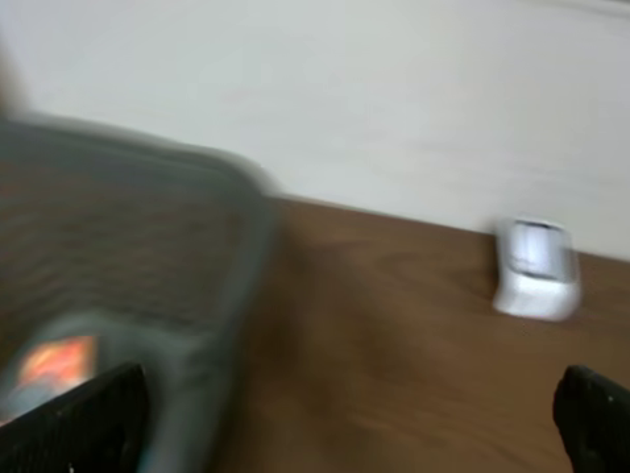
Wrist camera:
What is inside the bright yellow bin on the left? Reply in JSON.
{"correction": "The bin on the left is grey-green, not bright yellow", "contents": "a blurry item with orange and white on it"}
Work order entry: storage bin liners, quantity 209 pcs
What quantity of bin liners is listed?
209 pcs
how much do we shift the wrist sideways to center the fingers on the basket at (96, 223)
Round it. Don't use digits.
twenty-four centimetres to the left
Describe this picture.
A blurry view of a brown wood-like surface against a white wall, with a grey-green bin on the left, a small whitish block on the right and black gripper tips at the lower edges.
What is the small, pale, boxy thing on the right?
A blurry white and silver block-like object
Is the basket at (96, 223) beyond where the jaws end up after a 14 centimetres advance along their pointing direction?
yes
